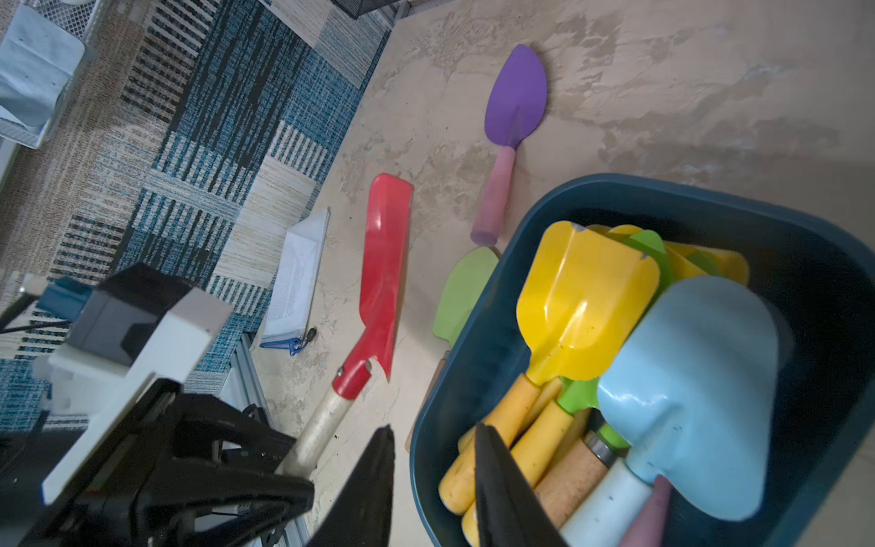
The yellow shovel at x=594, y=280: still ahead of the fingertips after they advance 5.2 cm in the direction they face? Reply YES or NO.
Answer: YES
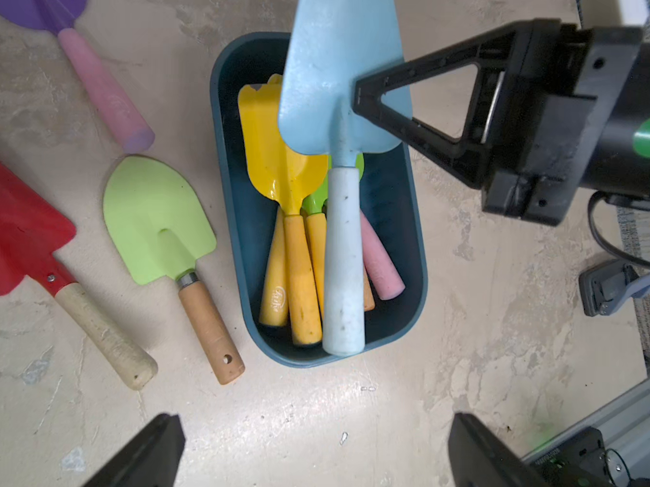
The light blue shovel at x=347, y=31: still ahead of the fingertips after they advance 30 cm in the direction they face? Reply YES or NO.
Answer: NO
